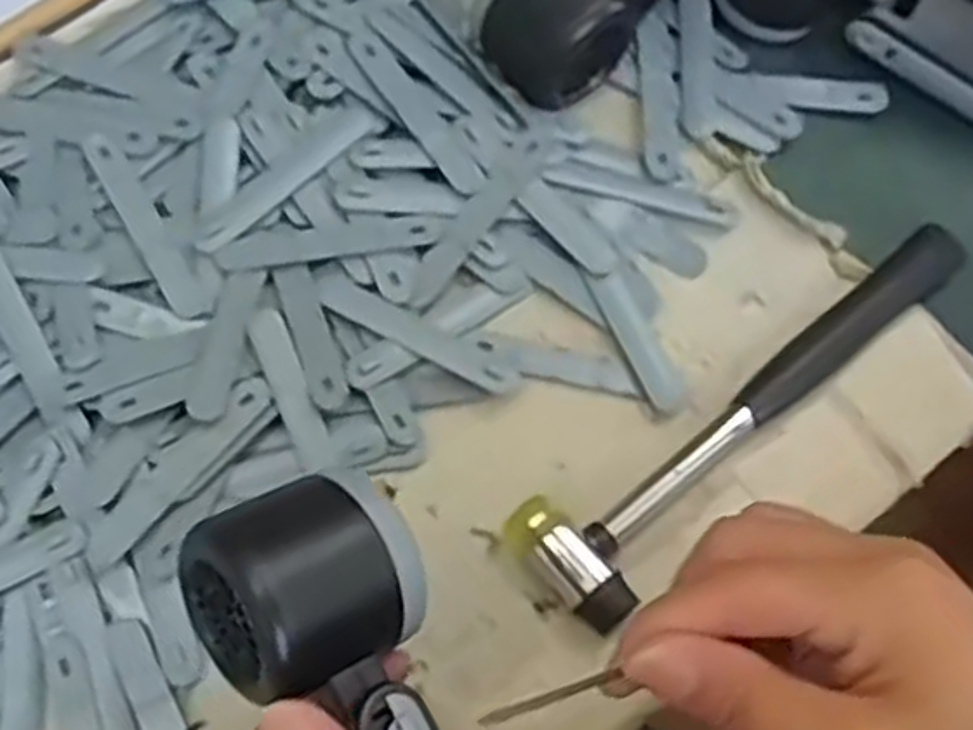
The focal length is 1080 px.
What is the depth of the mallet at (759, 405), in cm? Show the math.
Endpoints: (923, 226), (557, 607)
Physical size ≈ 22.1 cm
Size in the image = √((923 − 557)² + (607 − 226)²) = 528 px
Depth = focal length × physical size / size in the image = 1080 × 22.1 / 528 = 45.2 cm
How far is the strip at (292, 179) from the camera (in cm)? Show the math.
Endpoints: (198, 246), (364, 109)
Physical size ≈ 9.4 cm
Size in the image = √((364 − 198)² + (246 − 109)²) = 215 px
Depth = focal length × physical size / size in the image = 1080 × 9.4 / 215 = 47.2 cm
